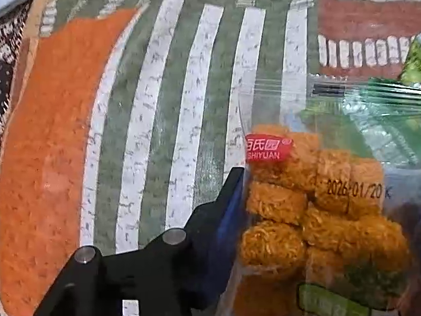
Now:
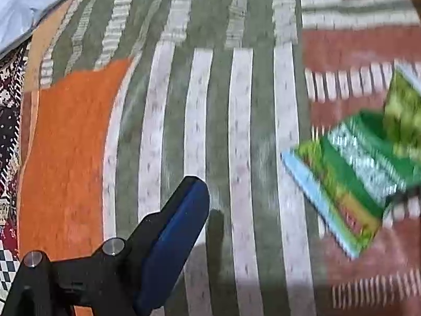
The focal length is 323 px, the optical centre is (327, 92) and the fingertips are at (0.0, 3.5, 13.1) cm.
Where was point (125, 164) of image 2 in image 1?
[116, 113]
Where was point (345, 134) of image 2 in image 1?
[356, 102]
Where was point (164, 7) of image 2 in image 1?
out of view
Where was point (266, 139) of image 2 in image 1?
[270, 100]
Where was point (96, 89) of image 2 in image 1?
[96, 36]
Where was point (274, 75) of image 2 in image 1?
[286, 36]
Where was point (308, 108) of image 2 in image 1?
[318, 72]
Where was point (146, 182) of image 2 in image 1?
[135, 135]
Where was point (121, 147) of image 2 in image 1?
[114, 95]
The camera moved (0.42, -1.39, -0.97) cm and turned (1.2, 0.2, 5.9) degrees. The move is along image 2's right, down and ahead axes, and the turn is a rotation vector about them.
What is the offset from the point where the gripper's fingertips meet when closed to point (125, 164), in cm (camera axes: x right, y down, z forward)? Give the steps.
In image 1: (116, 113)
Lens distortion: too large to triangulate
Depth by eye ≈ 13.7 cm
Right of the camera ≈ -10.2 cm
Down from the camera ≈ 3.6 cm
From the fingertips = (right, down, depth) − fingertips = (-10.2, 3.6, 13.7) − (0.0, 3.5, 13.1) = (-10.2, 0.1, 0.6) cm
Between the fingers? no
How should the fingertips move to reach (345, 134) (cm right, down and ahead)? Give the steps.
In image 1: (356, 102)
Lens distortion: small
Without the rotation = (356, 102) rotated by (-1.2, -0.2, -5.9) degrees = (356, 106)
Disparity in y = 106 − 134 = -28 px
Pixels from centre = 106 − 92 = 14 px
Depth = (focal length × move down − pixels from centre × move ahead) / disparity = (323 × (-1.39) − 14 × (-0.97)) / (-28) = (-448.97 − (-13.58)) / (-28) = -435.39 / (-28) = 15.5 cm
Right of the camera = (x − centre x) × depth / focal length = (345 − 327) × 15.5 / 323 = 0.9 cm
Down from the camera = (y − centre y) × depth / focal length = (134 − 92) × 15.5 / 323 = 2.0 cm
From the fingertips = (right, down, depth) − fingertips = (0.9, 2.0, 15.5) − (0.0, 3.5, 13.1) = (0.9, -1.5, 2.4) cm
Between the fingers? no
